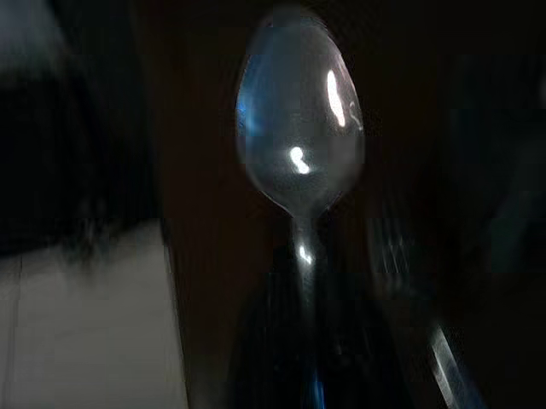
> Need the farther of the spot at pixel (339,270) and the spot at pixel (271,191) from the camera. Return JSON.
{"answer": "spot at pixel (271,191)"}
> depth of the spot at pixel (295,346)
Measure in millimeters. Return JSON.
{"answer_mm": 70}
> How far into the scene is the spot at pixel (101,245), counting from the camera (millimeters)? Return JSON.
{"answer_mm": 844}
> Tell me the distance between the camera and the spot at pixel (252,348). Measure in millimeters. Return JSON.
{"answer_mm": 70}
